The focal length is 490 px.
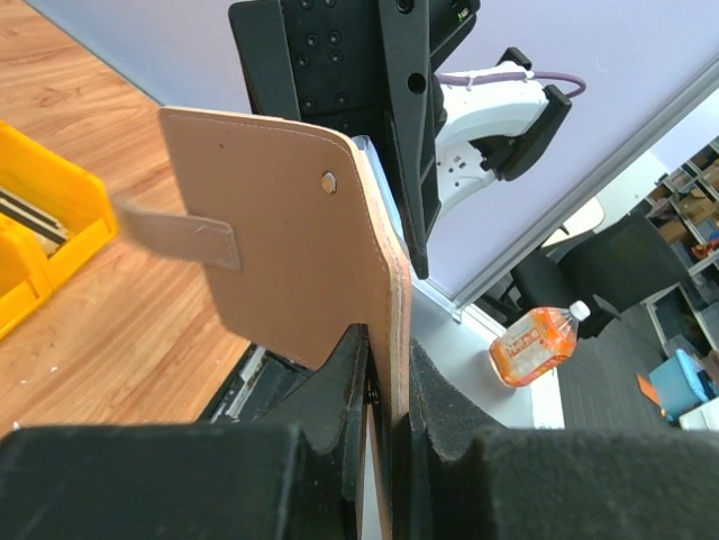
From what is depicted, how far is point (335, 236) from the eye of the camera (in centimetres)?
13.6

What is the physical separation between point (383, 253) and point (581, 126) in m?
0.777

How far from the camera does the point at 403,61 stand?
7.66 inches

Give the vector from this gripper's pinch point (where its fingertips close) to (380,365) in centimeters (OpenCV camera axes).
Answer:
(-0.4, 0.2, -3.6)

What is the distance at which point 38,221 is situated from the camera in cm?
56.2

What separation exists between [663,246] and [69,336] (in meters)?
2.512

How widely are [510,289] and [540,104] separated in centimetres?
243.9

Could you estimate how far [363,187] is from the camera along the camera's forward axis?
0.116m

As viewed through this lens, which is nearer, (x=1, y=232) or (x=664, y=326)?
(x=1, y=232)

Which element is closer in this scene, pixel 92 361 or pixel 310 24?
pixel 310 24

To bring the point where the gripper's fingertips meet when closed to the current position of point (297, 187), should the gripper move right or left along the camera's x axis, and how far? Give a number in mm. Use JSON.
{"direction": "left", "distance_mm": 27}

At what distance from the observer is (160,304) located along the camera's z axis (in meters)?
0.588

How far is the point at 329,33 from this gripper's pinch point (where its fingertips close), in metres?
0.133

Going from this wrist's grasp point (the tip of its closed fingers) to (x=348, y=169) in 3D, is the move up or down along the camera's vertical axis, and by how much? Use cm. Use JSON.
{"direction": "up", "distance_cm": 4.5}

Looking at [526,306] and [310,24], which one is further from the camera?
[526,306]

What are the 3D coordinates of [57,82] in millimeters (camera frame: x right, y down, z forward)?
(-440, -273, 734)

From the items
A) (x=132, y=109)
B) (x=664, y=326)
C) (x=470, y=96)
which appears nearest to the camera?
(x=470, y=96)

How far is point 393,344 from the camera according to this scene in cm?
10.3

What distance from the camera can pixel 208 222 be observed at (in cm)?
17.5

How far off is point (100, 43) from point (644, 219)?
2.426 meters

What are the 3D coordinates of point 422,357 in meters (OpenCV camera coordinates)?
(0.015, 0.020, 0.113)

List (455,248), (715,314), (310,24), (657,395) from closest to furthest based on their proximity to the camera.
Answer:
(310,24) < (455,248) < (657,395) < (715,314)

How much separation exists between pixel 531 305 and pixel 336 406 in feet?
7.511

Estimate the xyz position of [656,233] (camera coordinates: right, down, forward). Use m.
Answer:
(1.475, -0.181, 2.305)

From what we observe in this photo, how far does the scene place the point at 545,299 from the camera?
2.238 meters

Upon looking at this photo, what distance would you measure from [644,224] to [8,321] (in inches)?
103.21

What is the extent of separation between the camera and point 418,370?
0.103m
